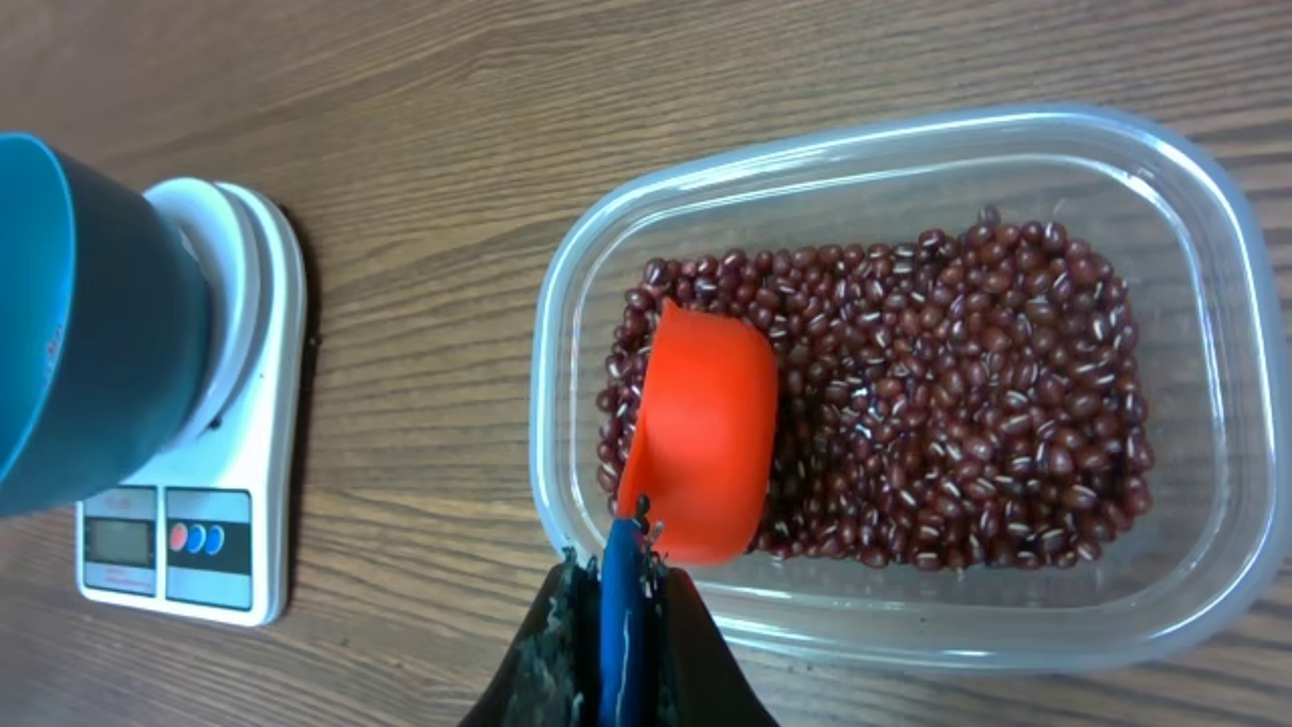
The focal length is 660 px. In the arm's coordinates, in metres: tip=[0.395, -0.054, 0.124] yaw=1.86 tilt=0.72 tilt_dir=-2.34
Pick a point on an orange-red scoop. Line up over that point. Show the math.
Orange-red scoop: pixel (701, 433)
Going straight down, the gripper lands at: (784, 543)
Gap right in the picture ≈ -0.006 m
Gap up in the picture ≈ 0.028 m
Picture right, in the arm's axes = (cos(yaw), sin(yaw)) = (cos(1.86), sin(1.86)) = (-0.285, 0.958)
Picture up, in the arm's axes = (-sin(yaw), cos(yaw)) = (-0.958, -0.285)
Move = gap right × picture right + gap up × picture up = -0.006 × (-0.285, 0.958) + 0.028 × (-0.958, -0.285) = (-0.025, -0.014) m
New position = tip + move = (0.395, -0.054) + (-0.025, -0.014) = (0.370, -0.068) m
Length of the move = √((-0.025)² + (-0.014)²) = 0.029 m
Already lined up (within 0.02 m)? 0.029 ≥ 0.02, so no
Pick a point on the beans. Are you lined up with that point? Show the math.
Beans: pixel (949, 384)
Going straight down, the gripper lands at: (784, 543)
Gap right in the picture ≈ 0.046 m
Gap up in the picture ≈ 0.044 m
Picture right, in the arm's axes = (cos(yaw), sin(yaw)) = (cos(1.86), sin(1.86)) = (-0.285, 0.958)
Picture up, in the arm's axes = (-sin(yaw), cos(yaw)) = (-0.958, -0.285)
Move = gap right × picture right + gap up × picture up = 0.046 × (-0.285, 0.958) + 0.044 × (-0.958, -0.285) = (-0.055, 0.032) m
New position = tip + move = (0.395, -0.054) + (-0.055, 0.032) = (0.340, -0.022) m
Length of the move = √((-0.055)² + 0.032²) = 0.064 m
Lined up (within 0.02 m)? 0.064 ≥ 0.02, so no
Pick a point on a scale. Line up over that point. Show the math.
Scale: pixel (204, 485)
Going straight down, the gripper lands at: (784, 543)
Gap right in the picture ≈ -0.279 m
Gap up in the picture ≈ 0.015 m
Picture right, in the arm's axes = (cos(yaw), sin(yaw)) = (cos(1.86), sin(1.86)) = (-0.285, 0.958)
Picture up, in the arm's axes = (-sin(yaw), cos(yaw)) = (-0.958, -0.285)
Move = gap right × picture right + gap up × picture up = -0.279 × (-0.285, 0.958) + 0.015 × (-0.958, -0.285) = (0.065, -0.272) m
New position = tip + move = (0.395, -0.054) + (0.065, -0.272) = (0.460, -0.326) m
Length of the move = √(0.065² + (-0.272)²) = 0.280 m
Already lined up (within 0.02 m)? 0.280 ≥ 0.02, so no
